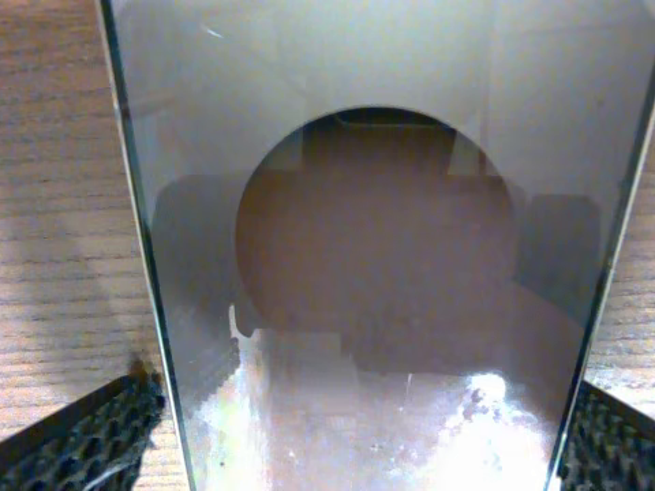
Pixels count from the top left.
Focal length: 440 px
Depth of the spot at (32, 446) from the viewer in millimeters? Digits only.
69

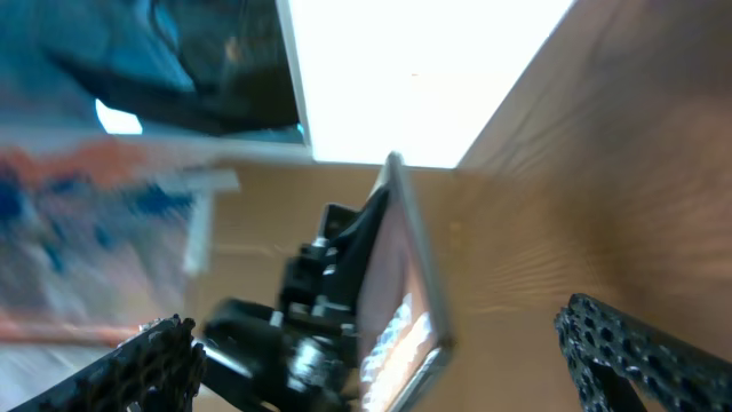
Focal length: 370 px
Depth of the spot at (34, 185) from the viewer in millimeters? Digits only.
794

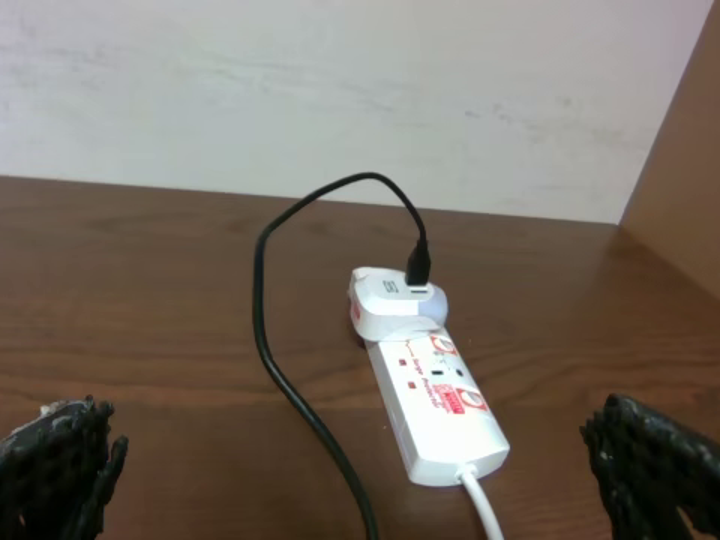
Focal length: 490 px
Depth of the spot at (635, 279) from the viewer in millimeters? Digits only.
584

